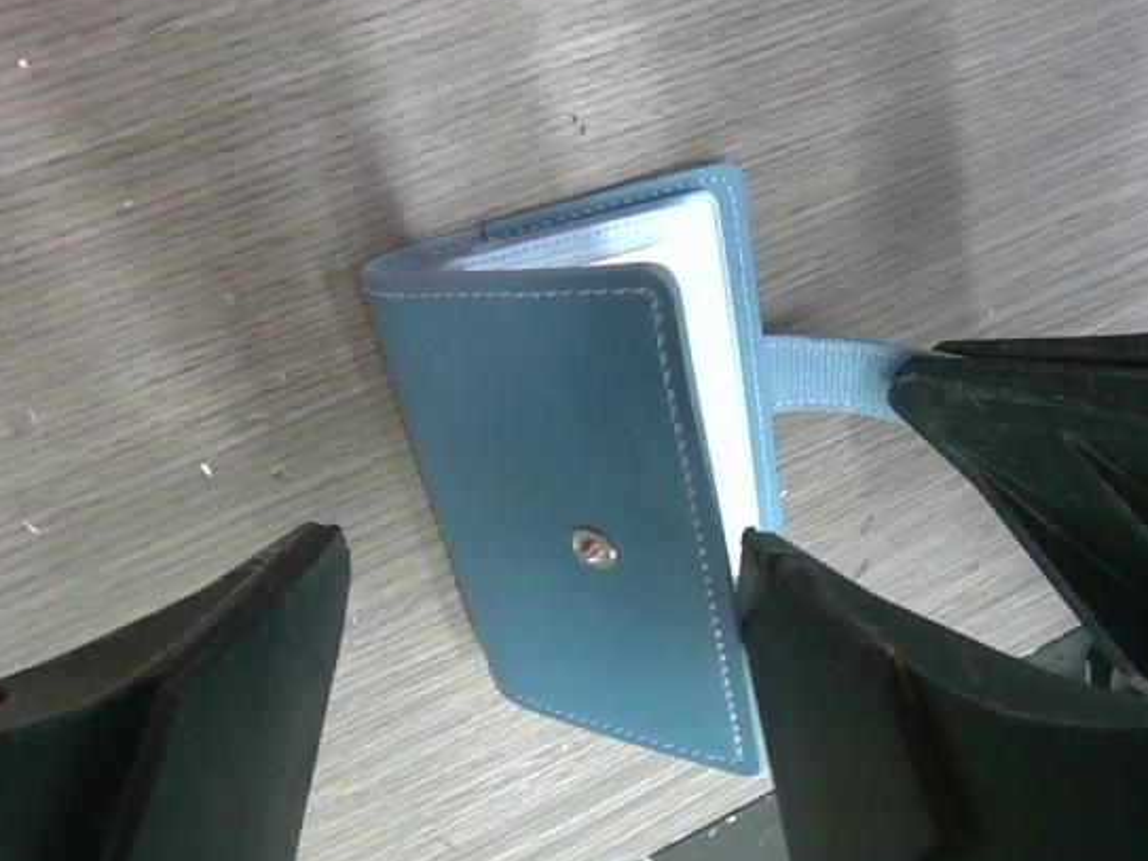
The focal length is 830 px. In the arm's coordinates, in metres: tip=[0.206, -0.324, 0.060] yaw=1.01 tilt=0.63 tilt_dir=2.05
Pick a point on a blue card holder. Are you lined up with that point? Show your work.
Blue card holder: at (552, 398)
Where the gripper would land, going straight down: (510, 509)
Offset right in the picture ≈ 0.004 m
Offset up in the picture ≈ 0.026 m
Picture right, in the arm's axes = (cos(yaw), sin(yaw)) = (cos(1.01), sin(1.01)) = (0.532, 0.847)
Picture up, in the arm's axes = (-sin(yaw), cos(yaw)) = (-0.847, 0.532)
Move = offset right · picture right + offset up · picture up = 0.004 · (0.532, 0.847) + 0.026 · (-0.847, 0.532) = (-0.020, 0.017) m
Goal = tip + move = (0.206, -0.324) + (-0.020, 0.017) = (0.186, -0.307) m
Length of the move = √((-0.020)² + 0.017²) = 0.026 m
Lined up (within 0.02 m)? 0.026 ≥ 0.02, so no
